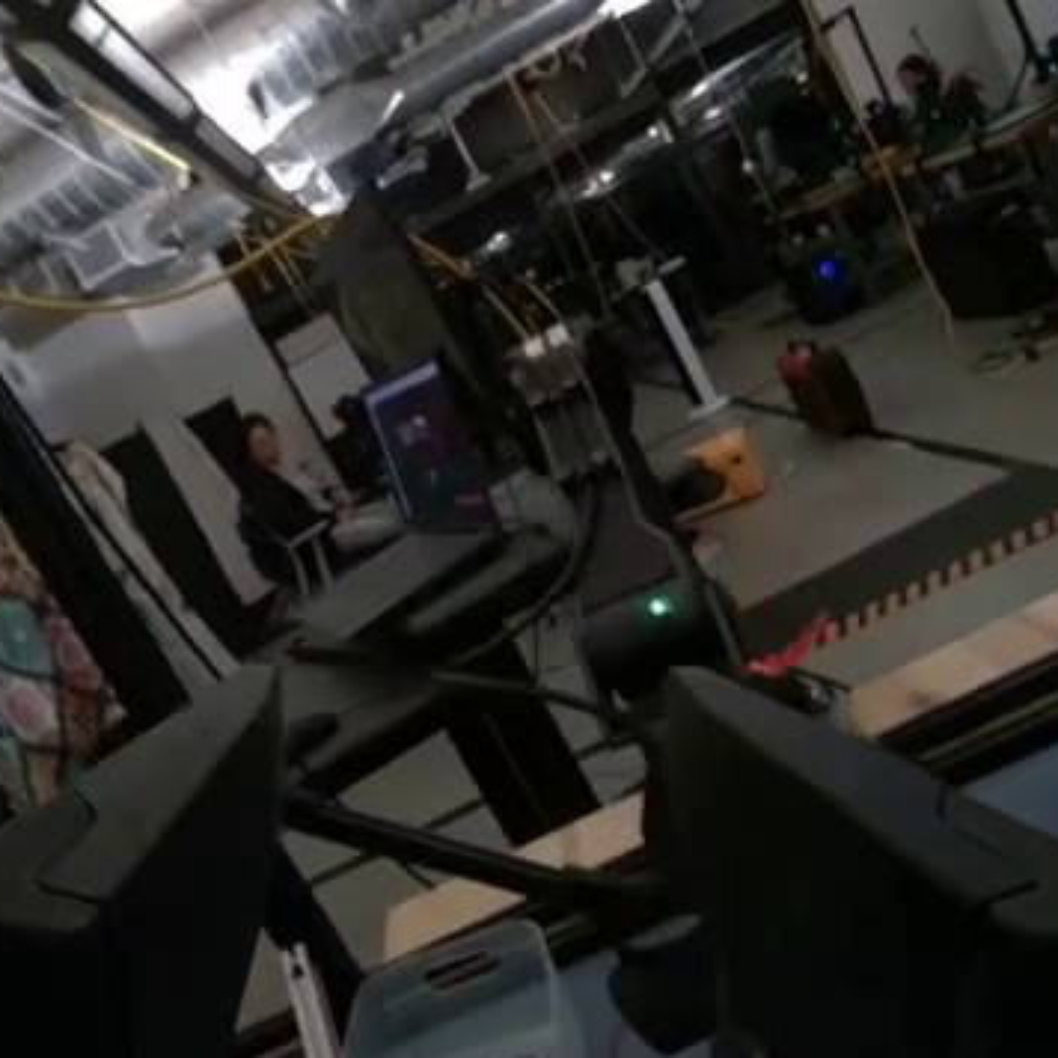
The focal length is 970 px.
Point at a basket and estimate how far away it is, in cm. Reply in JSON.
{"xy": [459, 1008], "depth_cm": 67.0}
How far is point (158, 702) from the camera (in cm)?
68.1
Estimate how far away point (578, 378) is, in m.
0.580
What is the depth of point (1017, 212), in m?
4.072
